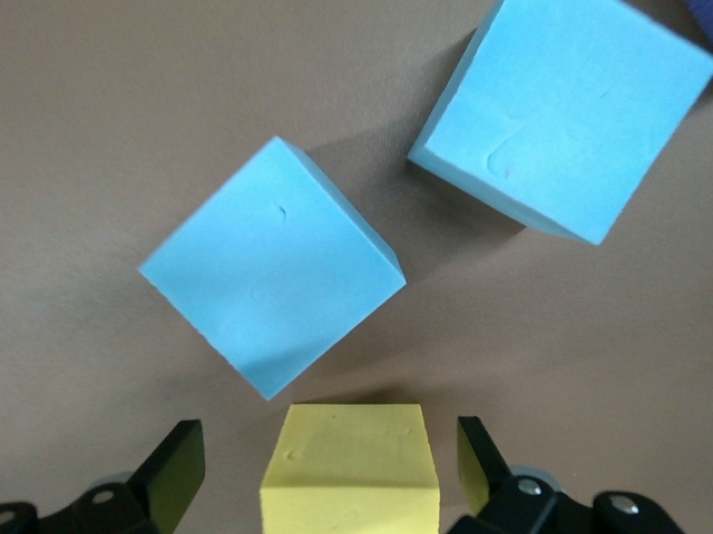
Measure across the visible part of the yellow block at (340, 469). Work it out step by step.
Actual size ≈ 6.3 cm
Opposite edges: (267, 469), (435, 469)
Size in the image = 435 - 267 = 168 px
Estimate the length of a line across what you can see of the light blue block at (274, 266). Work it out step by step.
Actual size ≈ 5.9 cm
Opposite edges: (210, 199), (341, 337)
Size in the image = sqrt((341 - 210)^2 + (337 - 199)^2) = 190 px
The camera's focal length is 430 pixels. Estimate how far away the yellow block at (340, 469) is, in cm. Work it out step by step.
Depth = focal length * actual size / size in the image = 430 * 6.3 / 168 = 16.1 cm
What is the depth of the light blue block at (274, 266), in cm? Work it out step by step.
Depth = focal length * actual size / size in the image = 430 * 5.9 / 190 = 13.4 cm
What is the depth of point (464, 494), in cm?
21.3
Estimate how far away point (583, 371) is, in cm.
19.7
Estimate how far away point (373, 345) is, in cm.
19.8
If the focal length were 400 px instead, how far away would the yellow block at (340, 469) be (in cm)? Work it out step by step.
Depth = focal length * actual size / size in the image = 400 * 6.3 / 168 = 15.0 cm
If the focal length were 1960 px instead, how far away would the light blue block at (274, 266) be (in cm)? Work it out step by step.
Depth = focal length * actual size / size in the image = 1960 * 5.9 / 190 = 60.9 cm
